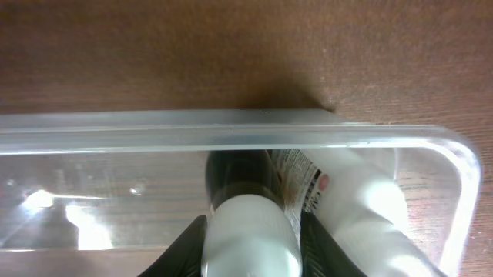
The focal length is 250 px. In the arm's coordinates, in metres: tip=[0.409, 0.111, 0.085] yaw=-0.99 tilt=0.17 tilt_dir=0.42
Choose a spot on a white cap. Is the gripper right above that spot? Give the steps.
White cap: pixel (250, 245)
Spot straight below the gripper: (241, 152)
Error right in the picture ~ 0.001 m
Error up in the picture ~ 0.011 m, ignoring height (the point only appears below the landing spot because of the viewpoint)
Picture right, in the arm's axes = (cos(yaw), sin(yaw)) = (cos(-0.99), sin(-0.99)) = (0.549, -0.836)
Picture up, in the arm's axes = (-sin(yaw), cos(yaw)) = (0.836, 0.549)
Move = error right * picture right + error up * picture up = 0.001 * (0.549, -0.836) + 0.011 * (0.836, 0.549) = (0.010, 0.005) m
Goal = tip + move = (0.409, 0.111) + (0.010, 0.005) = (0.419, 0.116) m
Length of the move = sqrt(0.010**2 + 0.005**2) = 0.011 m
Lined up (within 0.02 m)? 0.011 < 0.02, so yes
